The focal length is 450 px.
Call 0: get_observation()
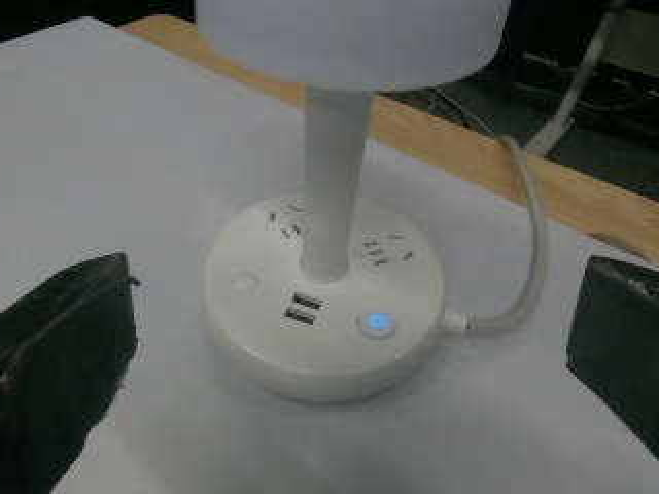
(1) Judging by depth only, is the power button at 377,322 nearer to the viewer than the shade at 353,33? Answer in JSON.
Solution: {"answer": false}
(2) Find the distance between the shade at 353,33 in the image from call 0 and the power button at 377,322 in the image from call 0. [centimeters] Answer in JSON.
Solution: {"answer_cm": 12.5}
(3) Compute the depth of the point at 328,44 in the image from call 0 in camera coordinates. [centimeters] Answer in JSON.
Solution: {"answer_cm": 10.3}
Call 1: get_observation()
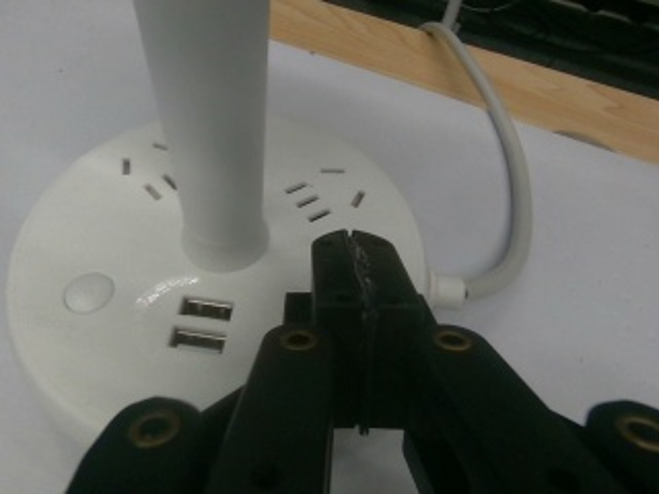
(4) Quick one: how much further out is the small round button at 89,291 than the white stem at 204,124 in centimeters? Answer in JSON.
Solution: {"answer_cm": 2.7}
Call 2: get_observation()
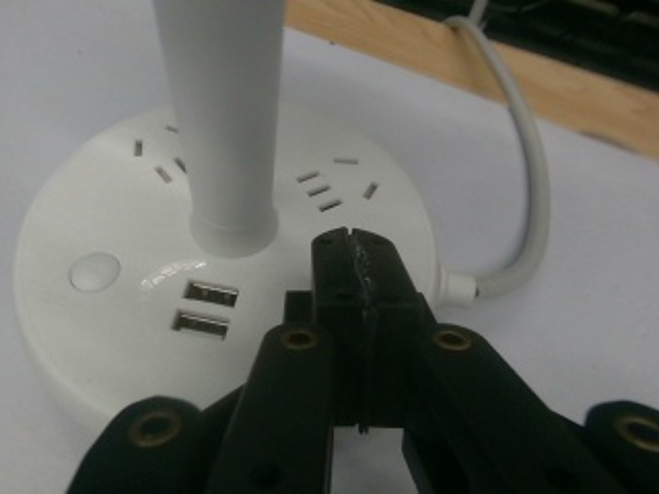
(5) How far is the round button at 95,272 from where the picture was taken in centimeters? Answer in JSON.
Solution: {"answer_cm": 11.1}
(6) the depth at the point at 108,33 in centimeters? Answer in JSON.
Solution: {"answer_cm": 21.9}
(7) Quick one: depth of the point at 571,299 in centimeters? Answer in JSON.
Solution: {"answer_cm": 16.3}
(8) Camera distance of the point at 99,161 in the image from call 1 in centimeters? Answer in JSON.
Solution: {"answer_cm": 13.7}
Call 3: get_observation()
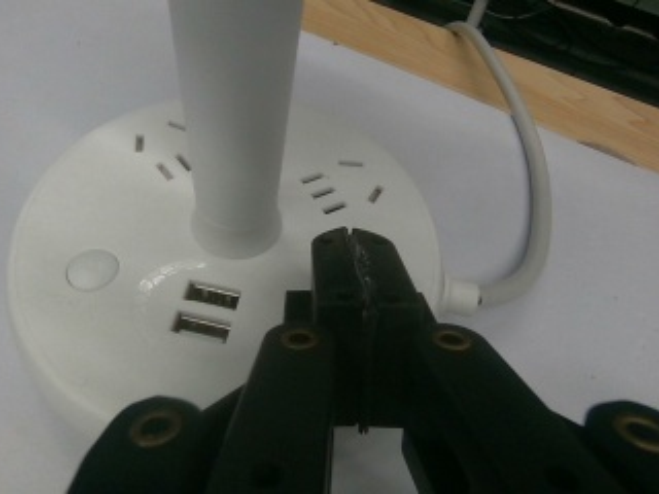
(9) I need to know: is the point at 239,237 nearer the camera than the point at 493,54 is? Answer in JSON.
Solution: {"answer": true}
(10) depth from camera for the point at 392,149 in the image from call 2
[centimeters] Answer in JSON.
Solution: {"answer_cm": 19.7}
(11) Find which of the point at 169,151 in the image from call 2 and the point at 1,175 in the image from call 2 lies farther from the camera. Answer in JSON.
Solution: {"answer": "point at 1,175 in the image from call 2"}
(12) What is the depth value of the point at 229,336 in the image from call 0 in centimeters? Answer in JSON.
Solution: {"answer_cm": 18.8}
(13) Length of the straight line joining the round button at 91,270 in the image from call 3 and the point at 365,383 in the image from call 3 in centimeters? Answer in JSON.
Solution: {"answer_cm": 7.4}
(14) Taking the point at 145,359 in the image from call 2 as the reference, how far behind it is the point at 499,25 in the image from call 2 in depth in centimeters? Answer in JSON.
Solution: {"answer_cm": 170.3}
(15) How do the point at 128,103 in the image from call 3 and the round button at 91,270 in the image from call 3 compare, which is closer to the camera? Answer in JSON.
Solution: {"answer": "round button at 91,270 in the image from call 3"}
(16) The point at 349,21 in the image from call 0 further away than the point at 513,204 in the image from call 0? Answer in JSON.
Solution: {"answer": false}
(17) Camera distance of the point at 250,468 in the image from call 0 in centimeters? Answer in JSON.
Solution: {"answer_cm": 18.0}
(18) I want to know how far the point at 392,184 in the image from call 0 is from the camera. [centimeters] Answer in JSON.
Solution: {"answer_cm": 31.3}
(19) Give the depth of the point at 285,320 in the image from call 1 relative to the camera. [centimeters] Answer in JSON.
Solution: {"answer_cm": 9.4}
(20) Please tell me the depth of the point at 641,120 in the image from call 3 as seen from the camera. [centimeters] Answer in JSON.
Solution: {"answer_cm": 28.3}
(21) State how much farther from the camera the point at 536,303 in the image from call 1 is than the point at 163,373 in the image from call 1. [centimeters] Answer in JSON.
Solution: {"answer_cm": 6.3}
